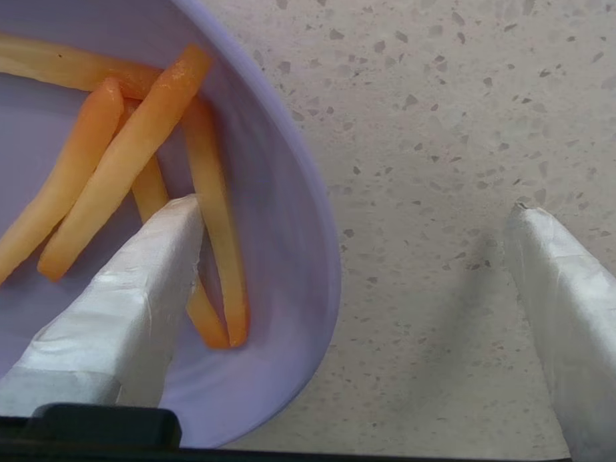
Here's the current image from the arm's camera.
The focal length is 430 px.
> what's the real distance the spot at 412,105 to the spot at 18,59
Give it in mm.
101
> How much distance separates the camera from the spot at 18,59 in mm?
108
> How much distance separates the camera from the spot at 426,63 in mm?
109
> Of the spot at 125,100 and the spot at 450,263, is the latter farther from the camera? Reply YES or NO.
YES
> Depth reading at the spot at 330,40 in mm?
106
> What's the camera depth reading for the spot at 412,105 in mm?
115
